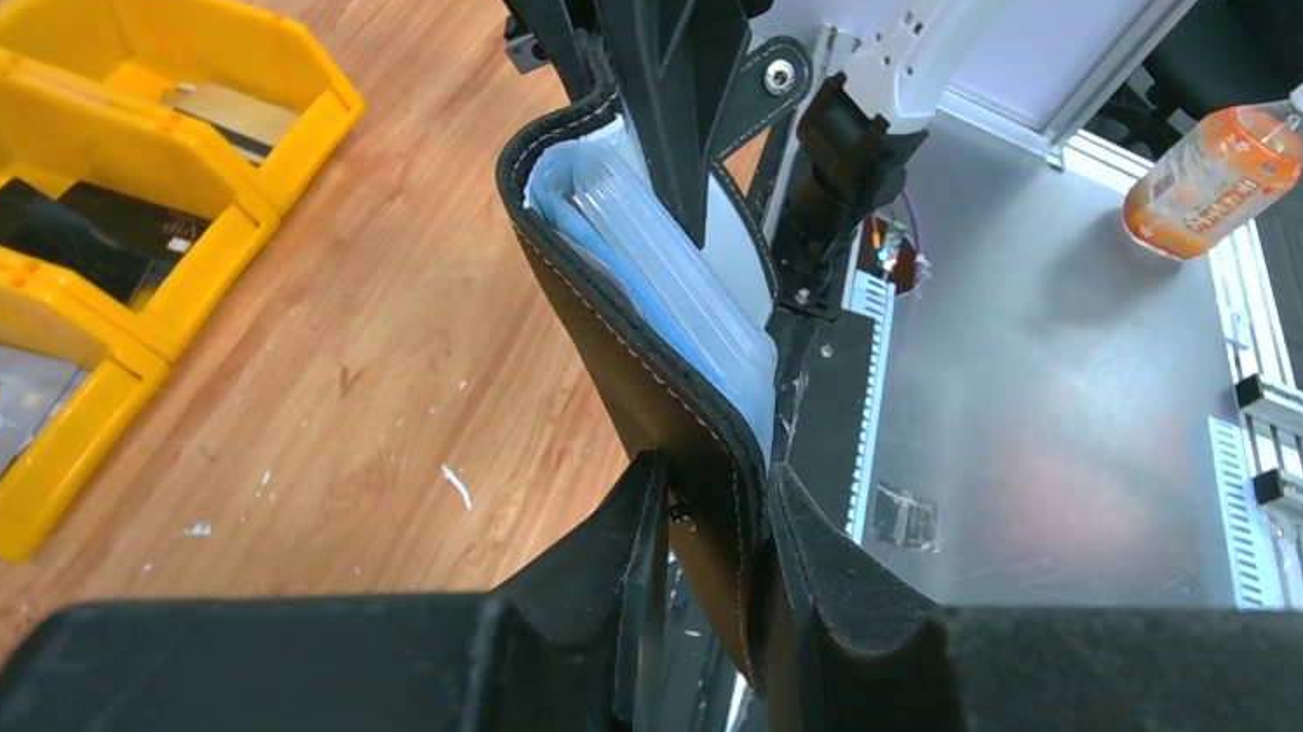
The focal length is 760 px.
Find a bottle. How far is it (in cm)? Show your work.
Location: (1227, 171)
Endpoints: (1199, 122), (1266, 207)
Size in the image = sqrt((1266 - 1199)**2 + (207 - 122)**2) = 108 px
Physical size ~ 10.6 cm
Depth = focal length * physical size / size in the image = 760 * 10.6 / 108 = 74.6 cm
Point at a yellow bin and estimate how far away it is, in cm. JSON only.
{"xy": [110, 27], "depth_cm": 51.4}
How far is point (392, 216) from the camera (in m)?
0.545
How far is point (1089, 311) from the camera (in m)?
0.739
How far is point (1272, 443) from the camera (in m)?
0.728
